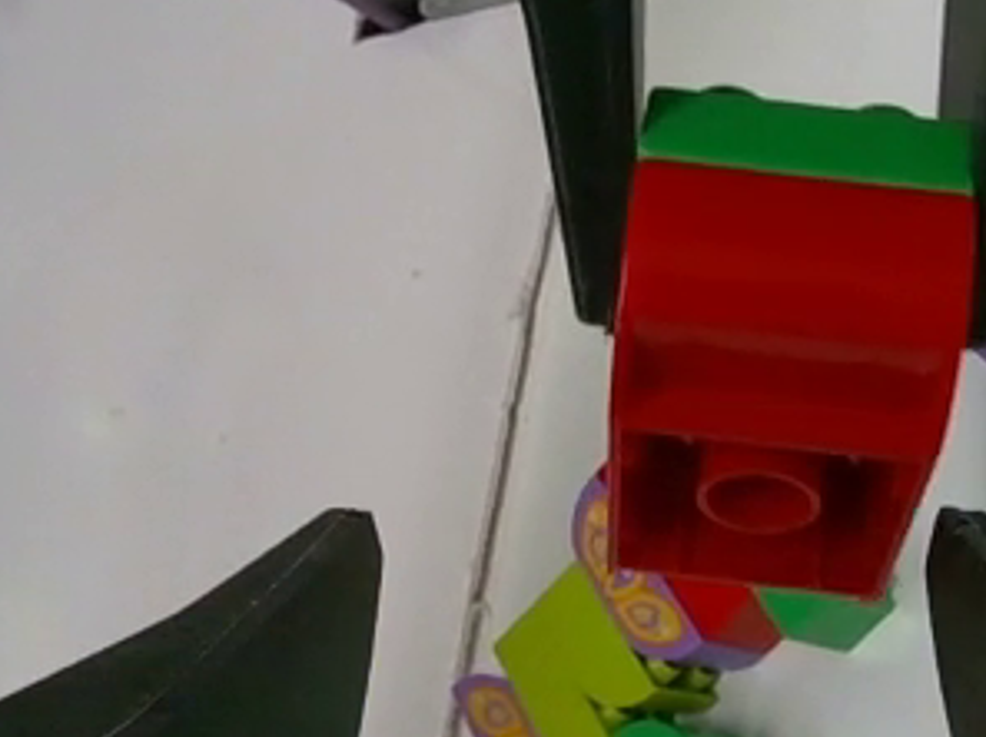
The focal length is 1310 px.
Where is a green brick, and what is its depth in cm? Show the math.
Pixel: (894, 147)
Edges: (646, 117), (969, 157)
Span in the image = √((969 - 646)² + (157 - 117)²) = 325 px
True span ≈ 3.1 cm
Depth = focal length × true span / span in the image = 1310 × 3.1 / 325 = 12.5 cm
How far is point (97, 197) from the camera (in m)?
0.650
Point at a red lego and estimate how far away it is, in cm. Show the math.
Pixel: (791, 307)
Edges: (615, 361), (951, 400)
Span in the image = √((951 - 615)² + (400 - 361)²) = 338 px
True span ≈ 3.1 cm
Depth = focal length × true span / span in the image = 1310 × 3.1 / 338 = 12.0 cm
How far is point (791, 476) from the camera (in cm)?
13.2
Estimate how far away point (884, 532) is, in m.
0.138
